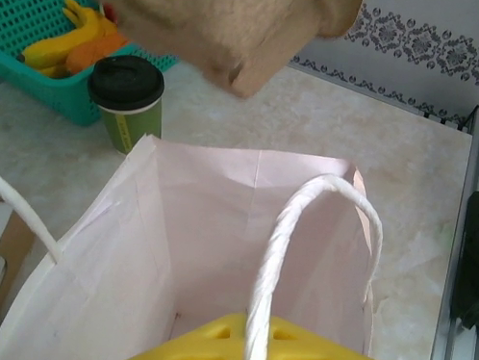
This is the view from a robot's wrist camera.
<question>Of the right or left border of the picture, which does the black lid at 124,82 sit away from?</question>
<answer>Right</answer>
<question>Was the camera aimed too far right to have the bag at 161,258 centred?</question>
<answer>Yes</answer>
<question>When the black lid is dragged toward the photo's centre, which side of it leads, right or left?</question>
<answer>Right</answer>
